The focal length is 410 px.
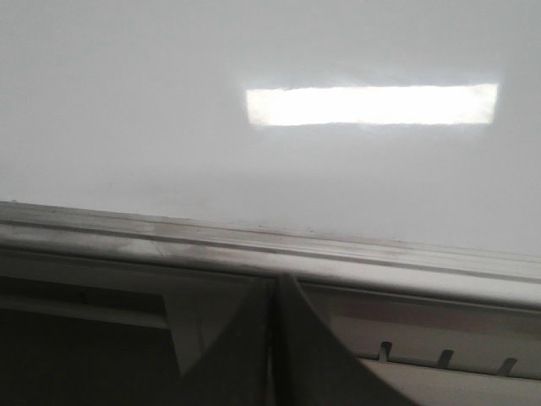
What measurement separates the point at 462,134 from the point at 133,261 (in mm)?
157

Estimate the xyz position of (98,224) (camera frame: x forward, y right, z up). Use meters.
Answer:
(0.186, -0.078, -0.014)

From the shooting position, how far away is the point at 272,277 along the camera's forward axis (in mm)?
179

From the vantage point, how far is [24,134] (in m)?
0.199

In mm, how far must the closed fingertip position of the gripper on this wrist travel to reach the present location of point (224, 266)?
68

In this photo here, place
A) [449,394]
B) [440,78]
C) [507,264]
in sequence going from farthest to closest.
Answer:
[449,394]
[440,78]
[507,264]

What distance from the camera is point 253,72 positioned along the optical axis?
0.198 metres

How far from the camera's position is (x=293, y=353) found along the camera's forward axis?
76 mm

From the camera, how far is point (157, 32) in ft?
0.677

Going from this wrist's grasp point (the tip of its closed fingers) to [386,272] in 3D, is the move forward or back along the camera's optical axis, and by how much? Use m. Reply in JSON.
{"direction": "forward", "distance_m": 0.055}

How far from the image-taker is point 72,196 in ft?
0.627

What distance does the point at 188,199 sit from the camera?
187mm

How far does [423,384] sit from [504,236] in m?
0.163

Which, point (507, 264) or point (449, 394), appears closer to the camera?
point (507, 264)

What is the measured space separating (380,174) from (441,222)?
0.106 ft

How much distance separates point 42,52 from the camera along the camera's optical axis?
20.9 cm

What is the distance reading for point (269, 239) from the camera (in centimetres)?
17.8

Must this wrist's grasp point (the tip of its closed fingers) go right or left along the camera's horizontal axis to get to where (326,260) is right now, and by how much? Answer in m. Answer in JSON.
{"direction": "right", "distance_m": 0.022}

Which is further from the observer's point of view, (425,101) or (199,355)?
(199,355)

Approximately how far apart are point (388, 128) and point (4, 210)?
178 millimetres

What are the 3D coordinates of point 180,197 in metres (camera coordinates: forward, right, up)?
(0.187, -0.042, -0.001)

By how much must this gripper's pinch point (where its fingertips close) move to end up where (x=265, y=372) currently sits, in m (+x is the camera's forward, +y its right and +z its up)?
(-0.044, -0.002, 0.000)

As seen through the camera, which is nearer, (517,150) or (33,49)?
(517,150)

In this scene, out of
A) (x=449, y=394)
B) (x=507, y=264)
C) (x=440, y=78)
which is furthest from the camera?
(x=449, y=394)

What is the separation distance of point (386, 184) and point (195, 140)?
8.9 cm

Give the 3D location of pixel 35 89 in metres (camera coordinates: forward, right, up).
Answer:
(0.204, -0.116, 0.051)

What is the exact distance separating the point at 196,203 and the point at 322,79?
0.270 feet
